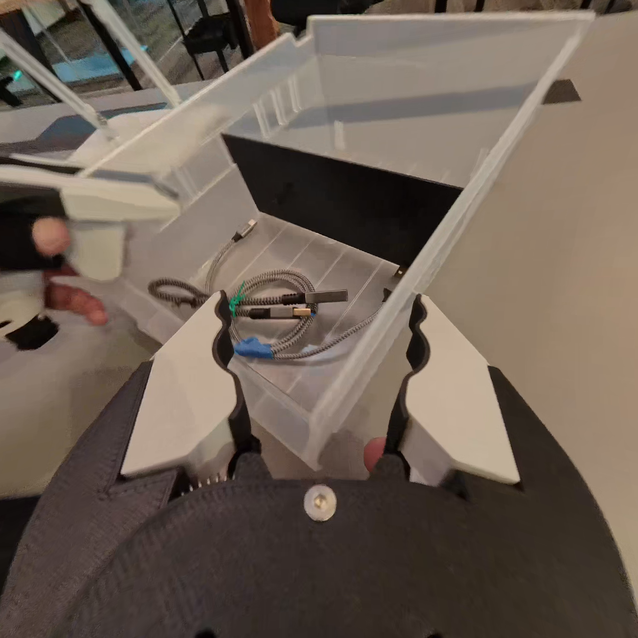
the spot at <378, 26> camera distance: 207 millimeters
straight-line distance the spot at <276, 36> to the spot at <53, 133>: 2389 millimeters
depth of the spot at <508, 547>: 45 millimeters
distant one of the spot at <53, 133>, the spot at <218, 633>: the spot at <53, 133>
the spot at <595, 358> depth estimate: 164 millimeters
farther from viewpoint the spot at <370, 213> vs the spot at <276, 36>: the spot at <276, 36>
